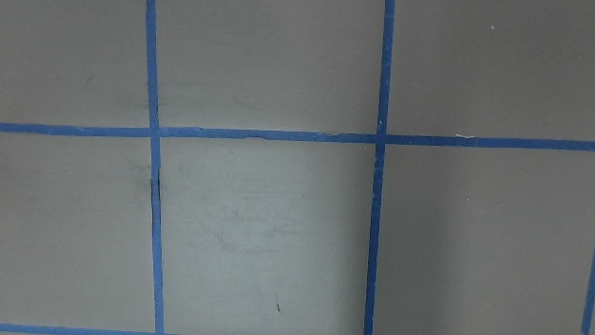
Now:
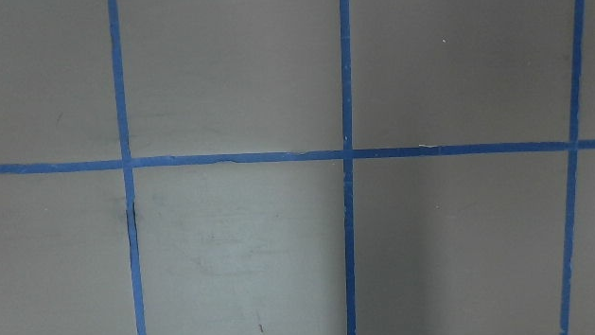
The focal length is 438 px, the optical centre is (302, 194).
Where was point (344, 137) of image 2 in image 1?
[379, 121]
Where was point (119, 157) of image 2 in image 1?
[147, 125]
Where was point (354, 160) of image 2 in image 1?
[386, 145]
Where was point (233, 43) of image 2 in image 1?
[271, 14]
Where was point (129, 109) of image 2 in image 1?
[160, 76]
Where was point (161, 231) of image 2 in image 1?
[184, 203]
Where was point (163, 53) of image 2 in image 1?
[198, 20]
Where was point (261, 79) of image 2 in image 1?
[298, 54]
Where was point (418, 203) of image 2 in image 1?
[448, 195]
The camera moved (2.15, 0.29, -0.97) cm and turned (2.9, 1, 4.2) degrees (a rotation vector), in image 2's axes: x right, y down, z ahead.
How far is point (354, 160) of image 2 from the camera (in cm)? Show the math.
Same point in image 1: (386, 145)
Lens distortion: small
Corrected for the turn = (386, 145) rotated by (-2.9, -1, -4.2) degrees = (375, 162)
Parallax in x = 375 − 354 = 21 px
Pixels from centre = 375 − 302 = 73 px
Depth = (focal length × move right − pixels from centre × move ahead) / parallax = (438 × 2.15 − 73 × (-0.97)) / 21 = (941.7 − (-70.81)) / 21 = 1012.51 / 21 = 48.2 cm
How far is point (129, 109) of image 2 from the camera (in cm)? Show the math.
Same point in image 1: (160, 76)
Lens distortion: small
Corrected for the turn = (160, 76) rotated by (-2.9, -1, -4.2) degrees = (146, 110)
Parallax in x = 146 − 129 = 17 px
Pixels from centre = 146 − 302 = -156 px
Depth = (focal length × move right − pixels from centre × move ahead) / parallax = (438 × 2.15 − (-156) × (-0.97)) / 17 = (941.7 − 151.32) / 17 = 790.38 / 17 = 46.5 cm
